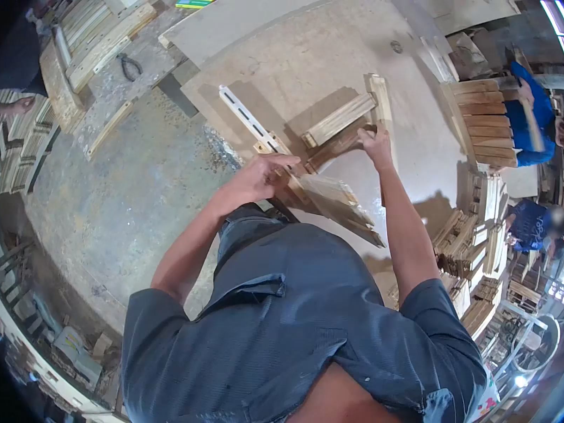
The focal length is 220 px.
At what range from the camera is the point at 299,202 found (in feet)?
1.844

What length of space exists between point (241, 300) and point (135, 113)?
1.363 metres

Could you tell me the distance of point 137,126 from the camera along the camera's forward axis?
104.4 centimetres

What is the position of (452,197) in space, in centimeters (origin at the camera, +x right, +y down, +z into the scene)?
(72.8, -5.5, 72.1)

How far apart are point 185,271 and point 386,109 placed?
663 millimetres

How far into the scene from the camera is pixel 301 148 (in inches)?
20.88

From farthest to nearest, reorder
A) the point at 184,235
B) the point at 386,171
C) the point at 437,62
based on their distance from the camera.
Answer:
the point at 437,62 → the point at 386,171 → the point at 184,235

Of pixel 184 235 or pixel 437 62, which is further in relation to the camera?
pixel 437 62

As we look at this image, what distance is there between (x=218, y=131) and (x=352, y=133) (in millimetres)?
352

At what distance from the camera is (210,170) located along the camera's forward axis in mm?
1225

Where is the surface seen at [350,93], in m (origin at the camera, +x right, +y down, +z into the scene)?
(0.193, -0.342, 0.536)

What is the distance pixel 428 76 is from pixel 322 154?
59.2cm

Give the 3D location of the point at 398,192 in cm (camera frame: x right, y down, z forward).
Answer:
(24.2, -4.0, 40.5)

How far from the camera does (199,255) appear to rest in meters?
0.372

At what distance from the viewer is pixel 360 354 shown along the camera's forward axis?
0.178 meters

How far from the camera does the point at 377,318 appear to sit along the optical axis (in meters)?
0.225

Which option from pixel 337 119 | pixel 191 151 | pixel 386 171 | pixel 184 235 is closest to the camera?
pixel 184 235

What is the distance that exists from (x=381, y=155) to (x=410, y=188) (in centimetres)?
29.2

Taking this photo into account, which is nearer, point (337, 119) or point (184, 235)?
point (184, 235)

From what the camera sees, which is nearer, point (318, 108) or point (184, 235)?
point (184, 235)

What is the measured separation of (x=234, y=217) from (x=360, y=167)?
37.6cm

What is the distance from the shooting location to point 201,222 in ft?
1.204

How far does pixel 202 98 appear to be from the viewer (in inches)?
17.77
